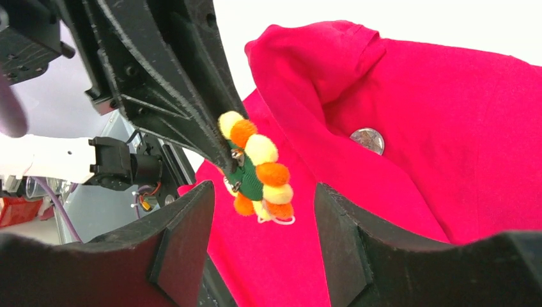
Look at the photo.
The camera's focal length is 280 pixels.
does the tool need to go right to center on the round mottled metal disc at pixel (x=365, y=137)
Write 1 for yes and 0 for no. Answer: 1
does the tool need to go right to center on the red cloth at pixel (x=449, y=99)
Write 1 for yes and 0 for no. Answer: 1
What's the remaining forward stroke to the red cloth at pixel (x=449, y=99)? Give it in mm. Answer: The gripper's remaining advance to be level with the red cloth at pixel (x=449, y=99) is 145 millimeters.
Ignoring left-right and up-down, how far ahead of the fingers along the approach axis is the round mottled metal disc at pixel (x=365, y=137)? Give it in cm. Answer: Along the gripper's pointing direction, the round mottled metal disc at pixel (x=365, y=137) lies ahead of the fingertips by 14.7 centimeters.
